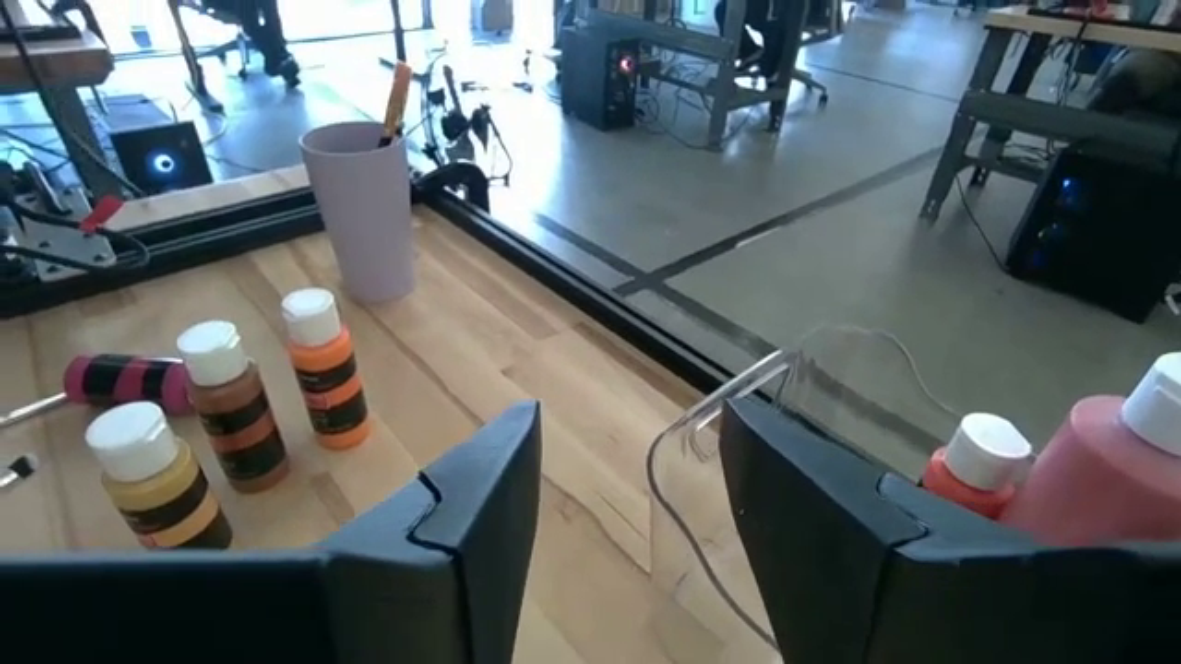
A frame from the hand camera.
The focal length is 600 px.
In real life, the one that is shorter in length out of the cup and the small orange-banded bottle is the small orange-banded bottle.
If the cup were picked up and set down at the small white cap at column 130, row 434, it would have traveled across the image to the left.
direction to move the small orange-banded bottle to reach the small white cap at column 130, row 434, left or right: left
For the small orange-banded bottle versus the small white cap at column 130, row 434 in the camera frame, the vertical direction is up.
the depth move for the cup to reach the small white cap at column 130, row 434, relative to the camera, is closer
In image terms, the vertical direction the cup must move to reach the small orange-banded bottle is down.
